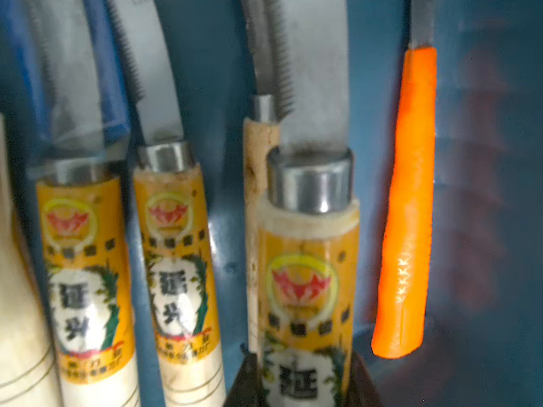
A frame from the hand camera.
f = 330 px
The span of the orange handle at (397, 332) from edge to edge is 21 mm.
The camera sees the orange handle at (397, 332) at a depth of 171 mm.
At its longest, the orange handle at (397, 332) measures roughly 146 mm.
